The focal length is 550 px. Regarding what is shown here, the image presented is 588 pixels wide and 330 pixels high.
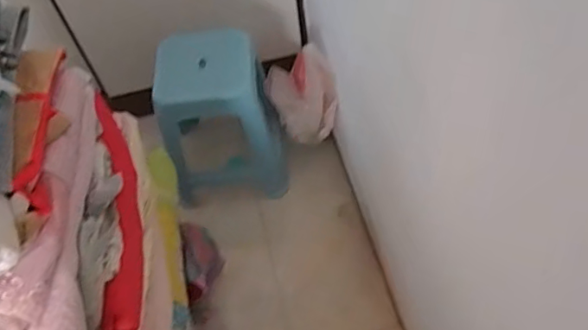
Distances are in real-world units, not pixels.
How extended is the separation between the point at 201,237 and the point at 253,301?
0.862ft

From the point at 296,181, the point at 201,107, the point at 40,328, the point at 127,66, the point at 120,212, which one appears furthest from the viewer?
the point at 127,66

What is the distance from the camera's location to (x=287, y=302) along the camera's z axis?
1.681 m

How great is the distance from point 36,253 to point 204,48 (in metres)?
0.879

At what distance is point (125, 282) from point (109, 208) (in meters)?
0.137

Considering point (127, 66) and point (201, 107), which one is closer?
point (201, 107)

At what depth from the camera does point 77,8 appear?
1.818 metres

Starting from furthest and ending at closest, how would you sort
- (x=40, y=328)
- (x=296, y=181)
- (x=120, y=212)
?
1. (x=296, y=181)
2. (x=120, y=212)
3. (x=40, y=328)

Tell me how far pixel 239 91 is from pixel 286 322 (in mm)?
705

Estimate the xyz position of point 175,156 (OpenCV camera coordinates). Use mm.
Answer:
(-359, -26, 1712)

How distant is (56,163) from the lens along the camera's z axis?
914 mm

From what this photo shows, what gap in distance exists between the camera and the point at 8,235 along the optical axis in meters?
0.821

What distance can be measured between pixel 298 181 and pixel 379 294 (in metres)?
0.471

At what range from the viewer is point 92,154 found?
40.32 inches

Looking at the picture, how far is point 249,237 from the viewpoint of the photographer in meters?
1.857

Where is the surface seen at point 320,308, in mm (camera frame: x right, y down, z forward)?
(78, 422, 1637)

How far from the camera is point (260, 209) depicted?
6.095 ft

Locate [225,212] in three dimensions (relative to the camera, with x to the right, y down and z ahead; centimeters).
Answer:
(-22.7, 15.9, 186.0)

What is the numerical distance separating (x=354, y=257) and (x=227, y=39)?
2.475ft

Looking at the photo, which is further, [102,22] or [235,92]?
[102,22]

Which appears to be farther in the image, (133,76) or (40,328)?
(133,76)

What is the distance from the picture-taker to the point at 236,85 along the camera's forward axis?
66.23 inches

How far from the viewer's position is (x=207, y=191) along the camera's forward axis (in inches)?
72.67
